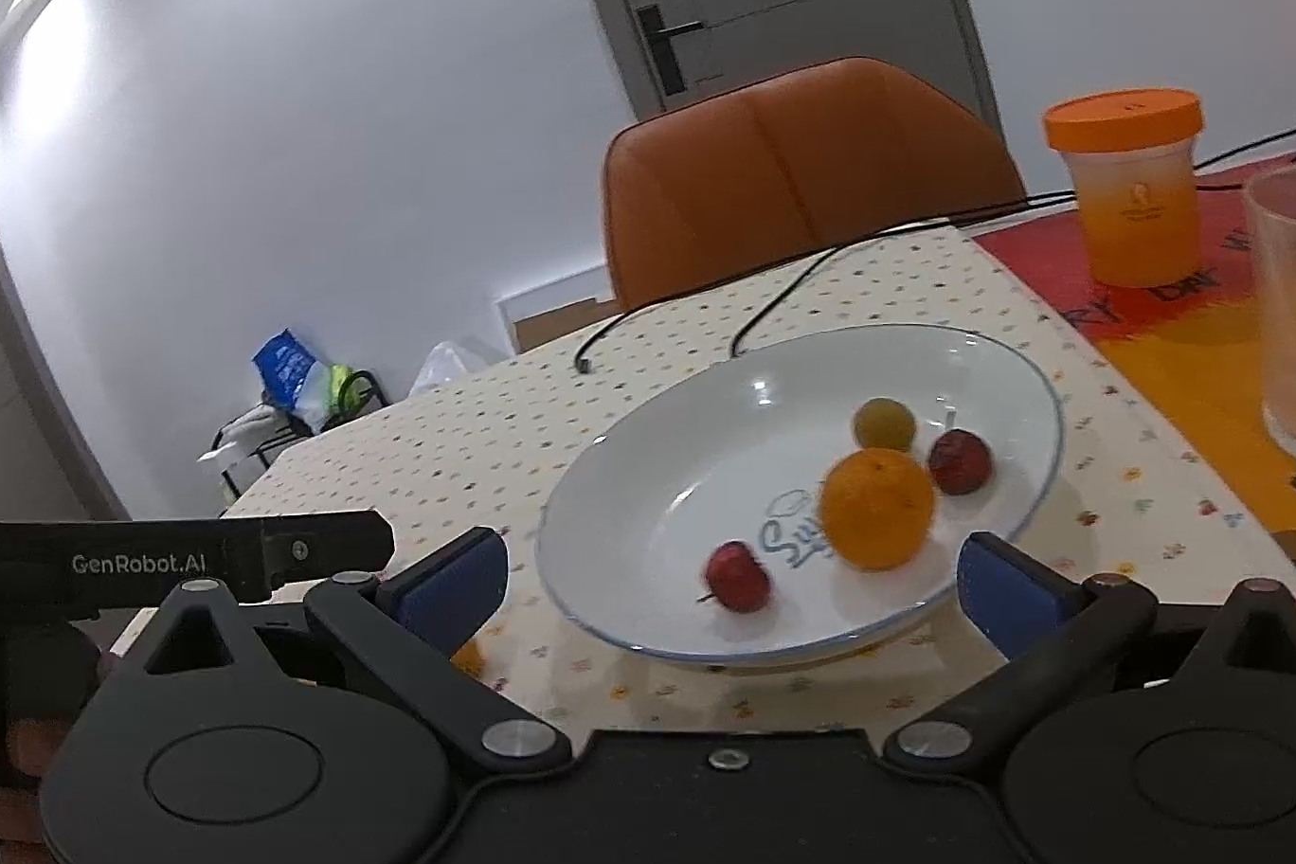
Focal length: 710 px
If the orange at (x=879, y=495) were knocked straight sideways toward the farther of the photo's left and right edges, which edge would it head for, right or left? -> left
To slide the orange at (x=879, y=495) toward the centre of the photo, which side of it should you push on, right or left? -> right
